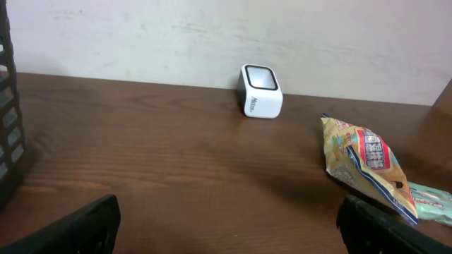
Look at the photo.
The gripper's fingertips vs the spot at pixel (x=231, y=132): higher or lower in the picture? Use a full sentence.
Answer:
The gripper's fingertips are lower in the picture.
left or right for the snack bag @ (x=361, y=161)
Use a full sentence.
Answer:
The lateral correction needed for the snack bag @ (x=361, y=161) is to the right.
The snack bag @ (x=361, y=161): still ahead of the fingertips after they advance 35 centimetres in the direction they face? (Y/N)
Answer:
N
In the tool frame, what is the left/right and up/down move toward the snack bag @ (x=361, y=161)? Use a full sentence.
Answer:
To line the gripper up with the snack bag @ (x=361, y=161) in its own frame, it should move 20.5 centimetres to the right and 12.8 centimetres down.
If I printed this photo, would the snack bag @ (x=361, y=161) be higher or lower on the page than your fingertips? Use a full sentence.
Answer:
The snack bag @ (x=361, y=161) is higher in the photo.
